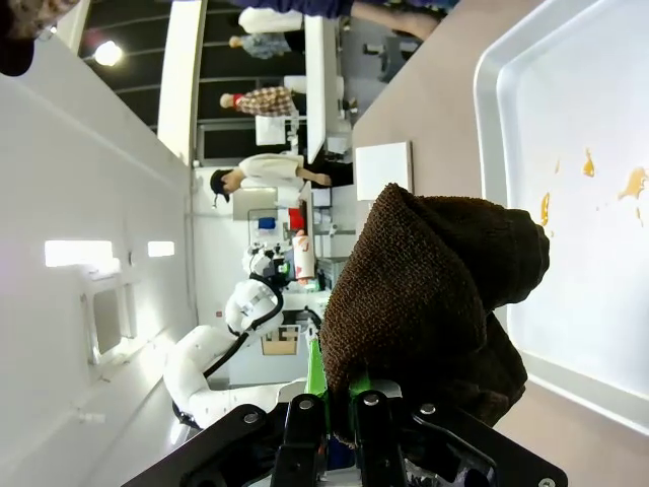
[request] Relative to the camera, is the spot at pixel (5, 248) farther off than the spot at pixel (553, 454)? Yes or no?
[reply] Yes.
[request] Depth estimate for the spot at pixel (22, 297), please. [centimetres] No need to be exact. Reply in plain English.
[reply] I'd estimate 156 cm.
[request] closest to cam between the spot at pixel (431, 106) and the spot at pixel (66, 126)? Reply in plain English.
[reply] The spot at pixel (431, 106) is the nearer one.
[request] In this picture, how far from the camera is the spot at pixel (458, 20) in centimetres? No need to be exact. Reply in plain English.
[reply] That's 44 cm.
